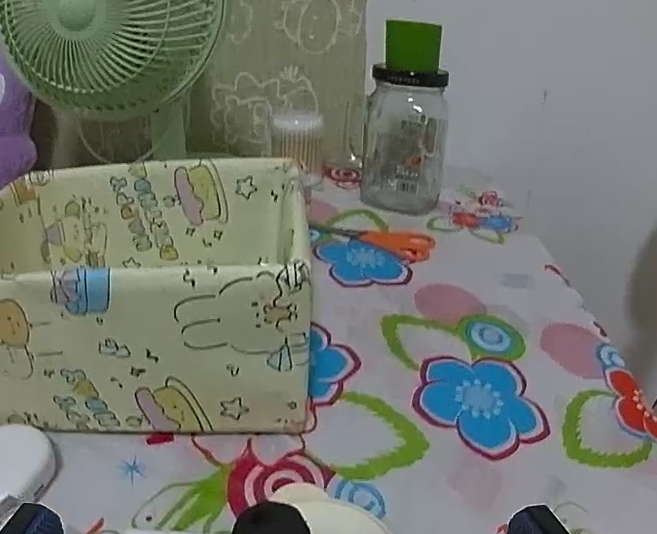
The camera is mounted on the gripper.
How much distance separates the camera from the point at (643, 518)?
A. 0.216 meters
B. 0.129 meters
A.
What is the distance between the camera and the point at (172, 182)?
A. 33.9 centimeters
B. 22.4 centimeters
A.
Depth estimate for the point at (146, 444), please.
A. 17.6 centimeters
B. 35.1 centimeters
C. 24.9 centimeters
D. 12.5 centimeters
C.
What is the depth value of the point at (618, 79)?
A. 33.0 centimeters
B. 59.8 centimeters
B.
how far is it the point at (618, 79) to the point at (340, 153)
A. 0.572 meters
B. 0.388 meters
B.
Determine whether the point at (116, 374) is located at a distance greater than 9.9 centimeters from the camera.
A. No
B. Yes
B.
